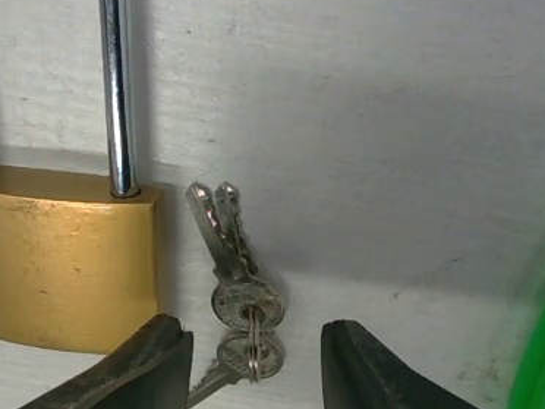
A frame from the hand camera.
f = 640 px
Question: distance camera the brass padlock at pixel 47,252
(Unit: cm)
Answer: About 15.3 centimeters.

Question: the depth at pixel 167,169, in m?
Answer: Approximately 0.158 meters.

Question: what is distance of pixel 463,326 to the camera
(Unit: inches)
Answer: Close to 6.7 inches.

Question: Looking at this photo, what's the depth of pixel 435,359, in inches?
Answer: Approximately 6.9 inches.

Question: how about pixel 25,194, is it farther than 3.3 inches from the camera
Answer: yes

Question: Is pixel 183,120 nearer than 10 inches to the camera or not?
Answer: yes

